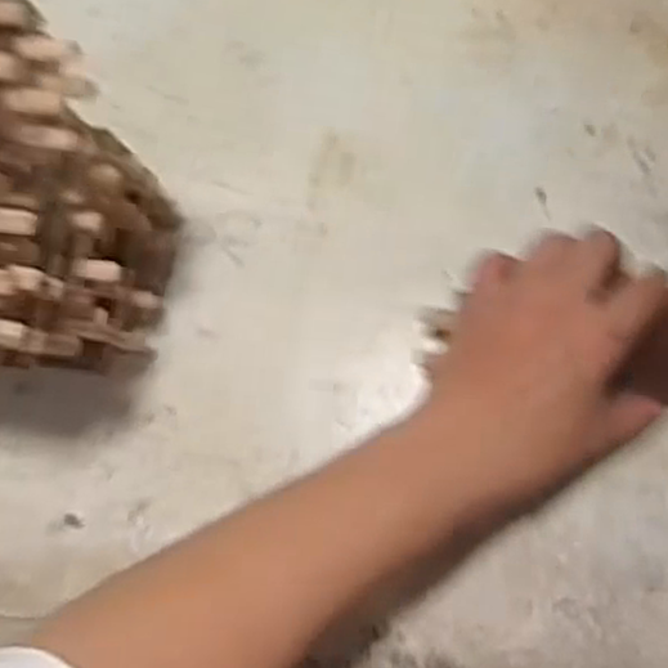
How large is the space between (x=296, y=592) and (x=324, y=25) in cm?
32.3

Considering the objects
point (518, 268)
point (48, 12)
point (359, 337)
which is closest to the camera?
point (518, 268)

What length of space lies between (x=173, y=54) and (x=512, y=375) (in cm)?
29.0

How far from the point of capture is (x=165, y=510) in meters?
0.481

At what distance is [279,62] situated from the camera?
52.8cm

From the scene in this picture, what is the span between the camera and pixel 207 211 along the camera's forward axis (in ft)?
1.672

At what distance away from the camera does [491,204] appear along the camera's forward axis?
0.484 meters

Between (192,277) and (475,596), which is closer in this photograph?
(475,596)

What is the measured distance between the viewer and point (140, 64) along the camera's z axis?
20.98 inches

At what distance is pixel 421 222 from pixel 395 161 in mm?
39

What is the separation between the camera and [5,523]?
19.49 inches

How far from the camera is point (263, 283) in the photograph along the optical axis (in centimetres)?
50.1

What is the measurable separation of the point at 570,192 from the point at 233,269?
0.610 feet

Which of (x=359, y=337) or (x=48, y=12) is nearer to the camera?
(x=359, y=337)

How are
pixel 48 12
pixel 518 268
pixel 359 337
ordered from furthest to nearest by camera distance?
1. pixel 48 12
2. pixel 359 337
3. pixel 518 268

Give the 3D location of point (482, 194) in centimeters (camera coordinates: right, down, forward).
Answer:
(8.0, -7.5, 48.7)

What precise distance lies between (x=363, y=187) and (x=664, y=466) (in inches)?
8.31

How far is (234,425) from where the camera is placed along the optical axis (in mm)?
484

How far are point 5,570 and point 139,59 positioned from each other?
0.274m

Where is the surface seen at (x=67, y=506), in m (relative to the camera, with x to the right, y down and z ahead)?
(-0.127, 0.079, 0.491)

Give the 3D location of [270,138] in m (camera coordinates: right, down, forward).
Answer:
(-0.036, -0.111, 0.518)

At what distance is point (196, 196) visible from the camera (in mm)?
512

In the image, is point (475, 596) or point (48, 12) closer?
point (475, 596)
